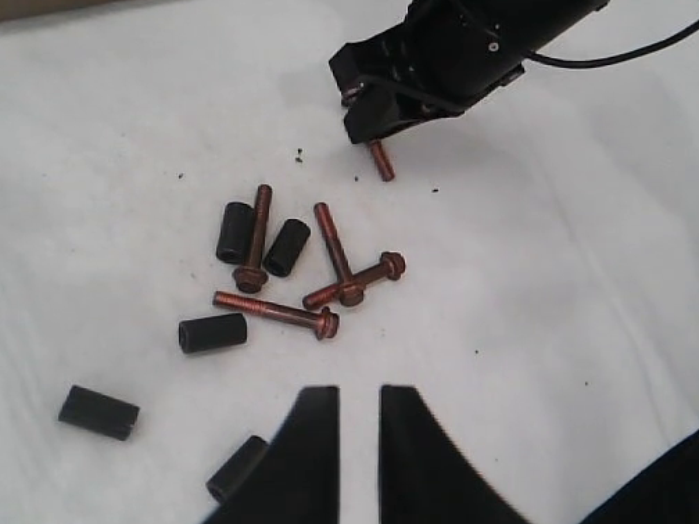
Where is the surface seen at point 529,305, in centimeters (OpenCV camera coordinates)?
(12.6, 3.1, 48.0)

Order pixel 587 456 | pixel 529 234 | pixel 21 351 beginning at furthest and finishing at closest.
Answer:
pixel 529 234 → pixel 587 456 → pixel 21 351

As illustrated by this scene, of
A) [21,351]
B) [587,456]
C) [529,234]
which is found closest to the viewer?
[21,351]

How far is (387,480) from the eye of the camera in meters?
0.10

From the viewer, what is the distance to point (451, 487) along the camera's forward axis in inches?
3.29

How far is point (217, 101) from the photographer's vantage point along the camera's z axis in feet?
1.44

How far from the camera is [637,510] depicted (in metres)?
0.45

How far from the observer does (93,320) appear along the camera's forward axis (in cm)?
35.6

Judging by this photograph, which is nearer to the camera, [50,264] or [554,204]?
[50,264]

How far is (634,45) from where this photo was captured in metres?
0.67

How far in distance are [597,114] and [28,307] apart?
47.8cm

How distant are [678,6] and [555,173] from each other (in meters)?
0.33

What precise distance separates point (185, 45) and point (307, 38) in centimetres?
9.2

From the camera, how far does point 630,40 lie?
2.185 feet

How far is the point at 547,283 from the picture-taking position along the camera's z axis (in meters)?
0.49

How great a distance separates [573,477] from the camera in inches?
17.30

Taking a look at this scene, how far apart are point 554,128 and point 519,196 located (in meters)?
0.09

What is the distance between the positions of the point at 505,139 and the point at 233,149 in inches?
8.82

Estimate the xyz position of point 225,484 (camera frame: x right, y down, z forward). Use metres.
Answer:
(-0.060, 0.108, 0.337)

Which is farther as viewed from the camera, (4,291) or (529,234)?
(529,234)

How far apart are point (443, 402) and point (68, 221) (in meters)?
0.24

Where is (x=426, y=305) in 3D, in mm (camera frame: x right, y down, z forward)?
(50, 28, 444)
